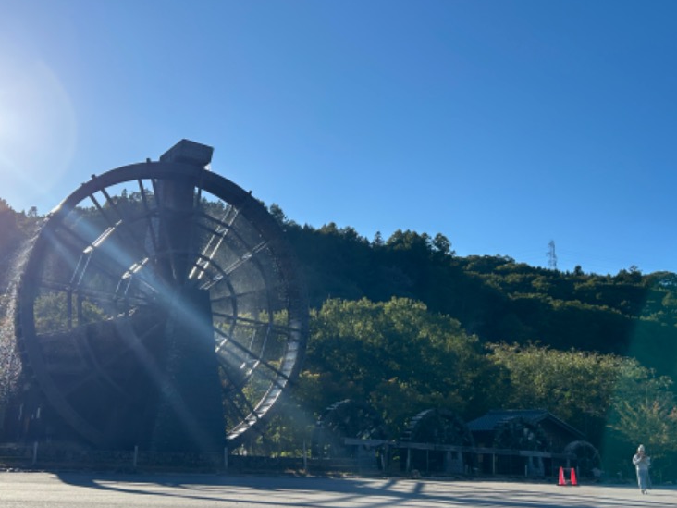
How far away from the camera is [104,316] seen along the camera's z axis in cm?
2934

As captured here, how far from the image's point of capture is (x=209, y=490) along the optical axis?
10.4 metres

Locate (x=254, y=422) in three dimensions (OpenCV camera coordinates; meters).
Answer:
(-2.76, 5.55, 21.85)

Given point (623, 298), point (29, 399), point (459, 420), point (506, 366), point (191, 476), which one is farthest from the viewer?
point (623, 298)

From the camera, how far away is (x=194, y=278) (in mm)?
22753

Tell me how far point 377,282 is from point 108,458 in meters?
51.1

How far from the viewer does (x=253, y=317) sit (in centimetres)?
2663

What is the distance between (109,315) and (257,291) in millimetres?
5253

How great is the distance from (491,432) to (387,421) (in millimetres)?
4605

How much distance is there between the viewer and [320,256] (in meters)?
64.4

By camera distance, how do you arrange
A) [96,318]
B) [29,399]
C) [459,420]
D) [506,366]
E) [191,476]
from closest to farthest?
[191,476]
[29,399]
[459,420]
[96,318]
[506,366]

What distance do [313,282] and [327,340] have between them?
85.0 feet

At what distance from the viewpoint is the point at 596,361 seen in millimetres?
42987

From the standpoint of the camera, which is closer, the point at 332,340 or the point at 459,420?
the point at 459,420

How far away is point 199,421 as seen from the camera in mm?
18362

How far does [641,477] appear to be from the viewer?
52.2 feet

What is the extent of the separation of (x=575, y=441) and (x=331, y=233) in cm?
4182

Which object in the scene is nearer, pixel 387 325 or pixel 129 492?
pixel 129 492

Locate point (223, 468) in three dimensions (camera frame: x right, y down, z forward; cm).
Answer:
(-288, 536, 1658)

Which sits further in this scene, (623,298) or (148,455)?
(623,298)

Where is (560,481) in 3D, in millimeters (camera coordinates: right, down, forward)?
(6703, 6884, 20046)

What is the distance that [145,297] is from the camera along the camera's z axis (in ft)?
67.5

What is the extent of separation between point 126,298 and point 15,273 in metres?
3.53
